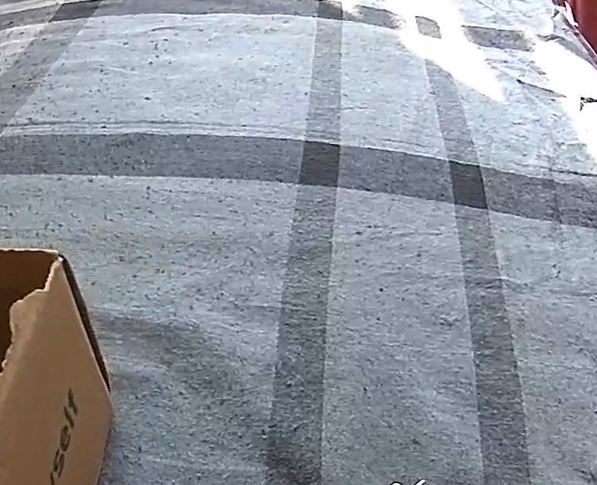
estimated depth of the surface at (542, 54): 60.7 centimetres
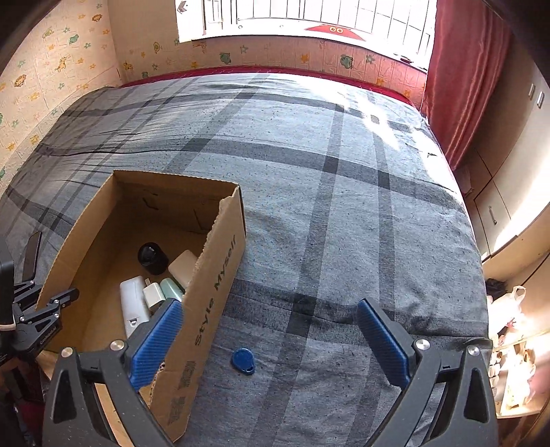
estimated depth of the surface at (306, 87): 60.3 centimetres
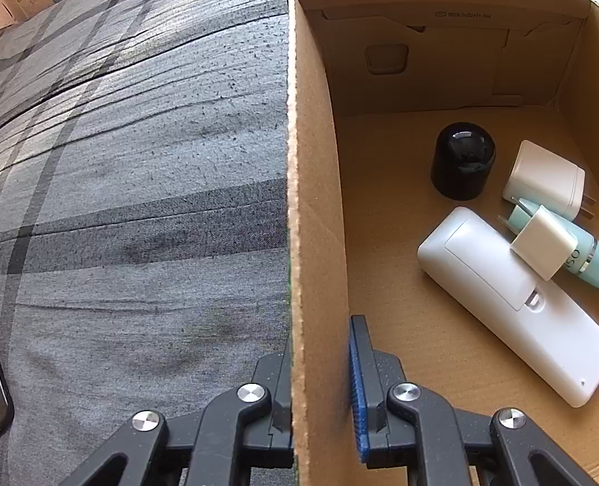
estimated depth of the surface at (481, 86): 21.6 centimetres
